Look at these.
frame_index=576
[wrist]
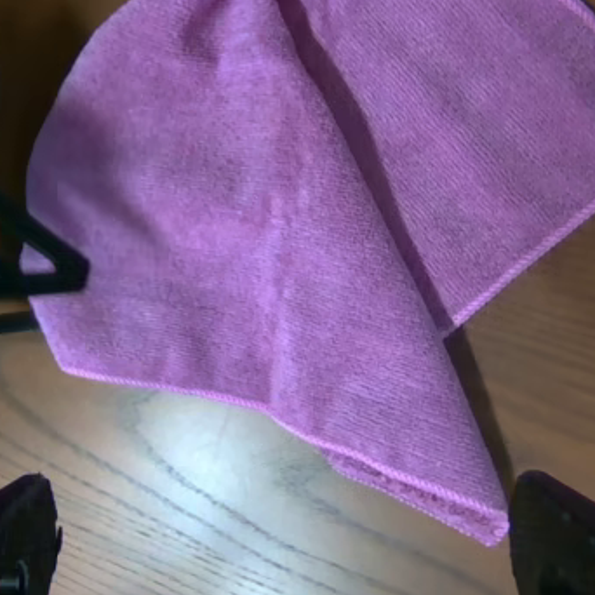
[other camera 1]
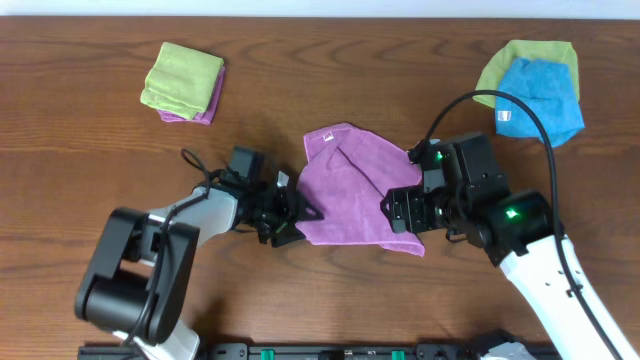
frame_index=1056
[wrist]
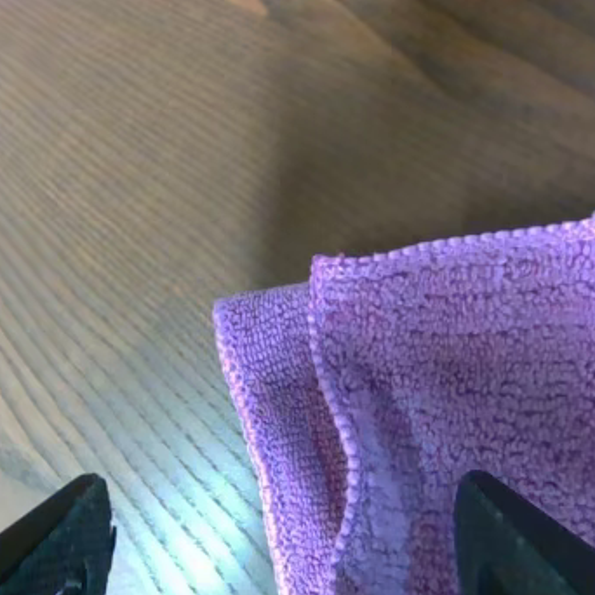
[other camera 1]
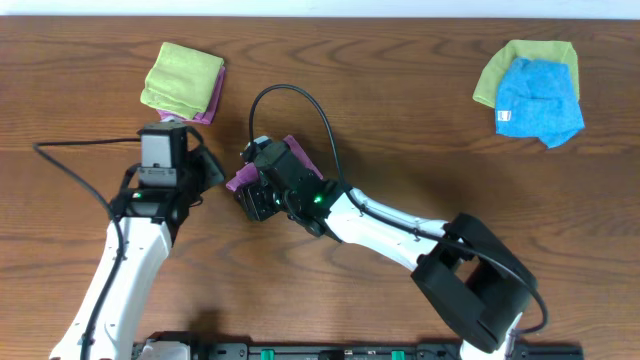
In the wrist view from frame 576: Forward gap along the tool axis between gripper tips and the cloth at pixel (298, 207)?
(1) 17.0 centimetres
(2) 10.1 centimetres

1

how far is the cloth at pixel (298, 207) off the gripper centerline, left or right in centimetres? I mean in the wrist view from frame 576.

right by 0.9 centimetres

